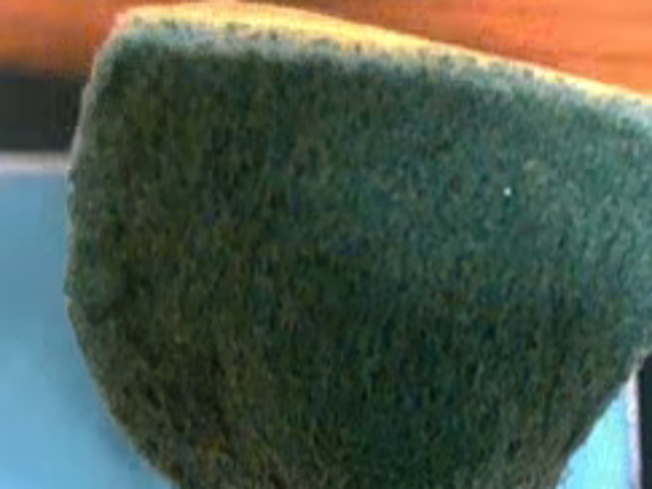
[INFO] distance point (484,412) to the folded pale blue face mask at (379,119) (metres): not found
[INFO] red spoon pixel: not in this picture
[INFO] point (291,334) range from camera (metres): 0.089
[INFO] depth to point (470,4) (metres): 0.239
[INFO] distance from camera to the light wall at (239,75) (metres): not visible
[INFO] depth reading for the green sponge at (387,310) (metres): 0.087
